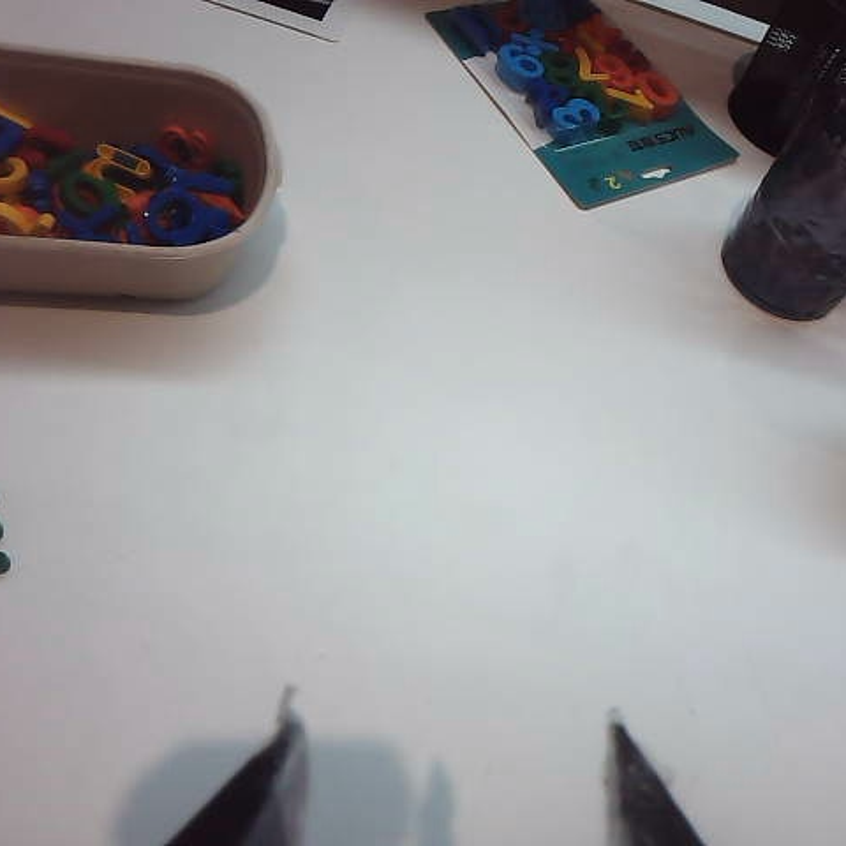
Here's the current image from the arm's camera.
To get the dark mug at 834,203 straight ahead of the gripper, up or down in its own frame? down
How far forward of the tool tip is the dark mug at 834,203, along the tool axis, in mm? approx. 323 mm
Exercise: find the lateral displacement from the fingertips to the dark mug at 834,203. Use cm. 14.9 cm right
